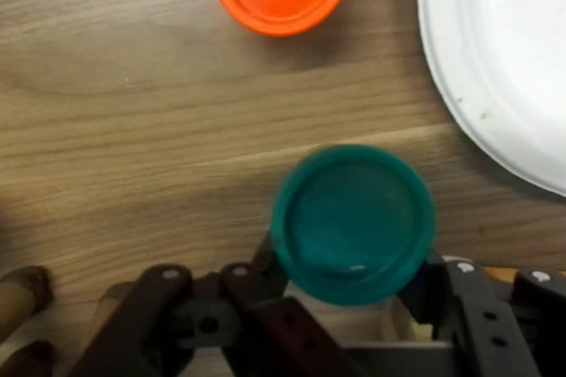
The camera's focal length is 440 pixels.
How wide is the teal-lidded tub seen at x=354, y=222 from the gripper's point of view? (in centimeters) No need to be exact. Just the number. 5
